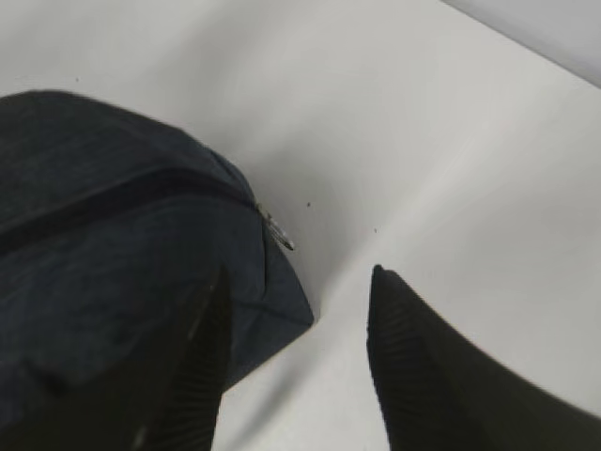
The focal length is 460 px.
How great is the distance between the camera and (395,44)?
34.6 centimetres

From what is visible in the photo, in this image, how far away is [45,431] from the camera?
5.8 cm

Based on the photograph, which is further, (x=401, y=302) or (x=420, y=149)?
(x=420, y=149)

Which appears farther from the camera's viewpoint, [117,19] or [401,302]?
[117,19]

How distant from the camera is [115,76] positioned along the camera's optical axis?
0.391m

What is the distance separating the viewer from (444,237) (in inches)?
11.70

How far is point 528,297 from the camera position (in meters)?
0.278

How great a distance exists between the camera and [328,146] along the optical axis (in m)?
0.332

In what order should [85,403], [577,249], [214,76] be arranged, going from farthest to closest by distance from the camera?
[214,76]
[577,249]
[85,403]

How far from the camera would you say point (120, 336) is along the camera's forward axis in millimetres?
139

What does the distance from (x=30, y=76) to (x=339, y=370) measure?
36.4cm

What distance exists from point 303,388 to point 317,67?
230 mm

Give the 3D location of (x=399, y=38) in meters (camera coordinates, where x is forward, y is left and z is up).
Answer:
(0.347, -0.073, 0.128)

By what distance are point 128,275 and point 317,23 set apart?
0.286 m

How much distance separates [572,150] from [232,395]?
0.268 meters

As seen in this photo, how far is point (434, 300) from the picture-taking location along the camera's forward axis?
28.8cm

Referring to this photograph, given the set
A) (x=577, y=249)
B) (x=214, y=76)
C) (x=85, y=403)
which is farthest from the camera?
(x=214, y=76)

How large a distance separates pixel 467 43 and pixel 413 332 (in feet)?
0.986

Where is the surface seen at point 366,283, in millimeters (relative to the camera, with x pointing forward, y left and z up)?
(299, -41, -49)

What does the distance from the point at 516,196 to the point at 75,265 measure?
25.9 cm

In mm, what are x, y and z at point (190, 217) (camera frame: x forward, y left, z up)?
(162, 40, -3)

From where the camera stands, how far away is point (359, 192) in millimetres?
318
